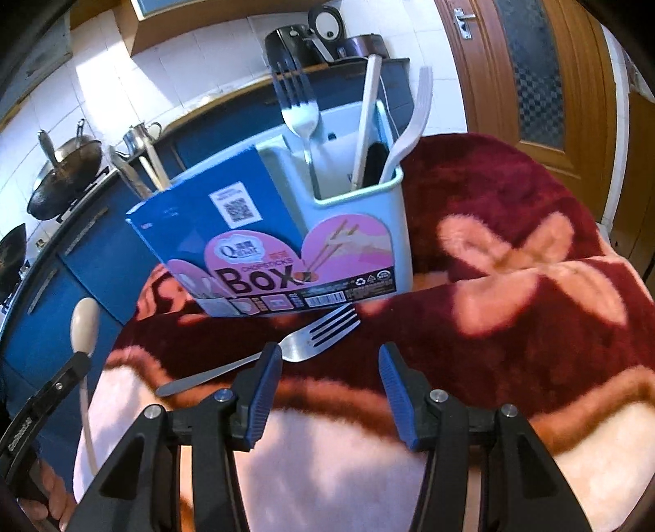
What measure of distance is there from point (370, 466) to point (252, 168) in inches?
5.76

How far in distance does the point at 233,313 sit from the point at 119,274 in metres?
0.491

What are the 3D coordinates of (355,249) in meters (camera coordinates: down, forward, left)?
(-0.019, 0.136, -0.015)

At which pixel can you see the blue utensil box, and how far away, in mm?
(295, 233), 126 mm

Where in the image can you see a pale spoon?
(84, 327)

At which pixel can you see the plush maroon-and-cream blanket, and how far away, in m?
[512,311], 0.118 m

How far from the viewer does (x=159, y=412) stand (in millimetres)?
62

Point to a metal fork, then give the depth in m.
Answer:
(294, 347), 0.156 m

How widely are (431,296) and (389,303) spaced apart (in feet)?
0.090

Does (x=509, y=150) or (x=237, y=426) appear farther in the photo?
(x=509, y=150)

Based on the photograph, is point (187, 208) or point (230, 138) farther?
point (230, 138)

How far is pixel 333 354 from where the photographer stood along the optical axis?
144 mm

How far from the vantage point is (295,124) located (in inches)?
5.48

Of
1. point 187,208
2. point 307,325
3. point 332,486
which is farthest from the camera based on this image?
point 307,325

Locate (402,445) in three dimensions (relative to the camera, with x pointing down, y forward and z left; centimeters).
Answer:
(7.5, 9.6, -3.5)

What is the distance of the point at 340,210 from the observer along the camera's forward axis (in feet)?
0.390

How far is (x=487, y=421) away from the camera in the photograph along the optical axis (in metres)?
0.063

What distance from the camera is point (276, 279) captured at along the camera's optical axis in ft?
0.497

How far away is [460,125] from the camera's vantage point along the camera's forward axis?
1014 mm

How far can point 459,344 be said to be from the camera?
0.120 m

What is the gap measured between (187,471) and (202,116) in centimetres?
66.6
